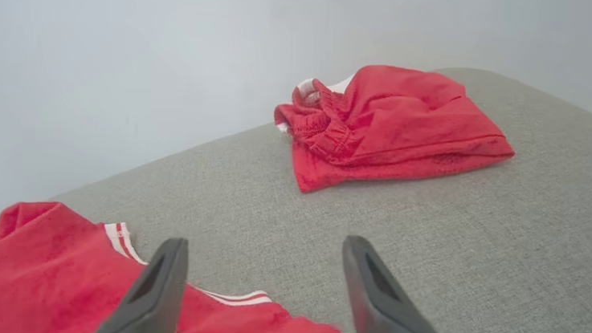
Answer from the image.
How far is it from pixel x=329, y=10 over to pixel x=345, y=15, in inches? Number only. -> 1.0
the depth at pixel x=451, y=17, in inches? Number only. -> 23.7
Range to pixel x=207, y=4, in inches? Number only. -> 20.9
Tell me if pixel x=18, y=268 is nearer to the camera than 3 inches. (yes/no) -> no
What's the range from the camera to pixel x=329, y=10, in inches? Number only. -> 22.3
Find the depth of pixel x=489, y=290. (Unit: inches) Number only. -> 8.0
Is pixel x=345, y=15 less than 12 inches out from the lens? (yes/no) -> no
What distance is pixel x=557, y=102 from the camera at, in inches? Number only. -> 14.3
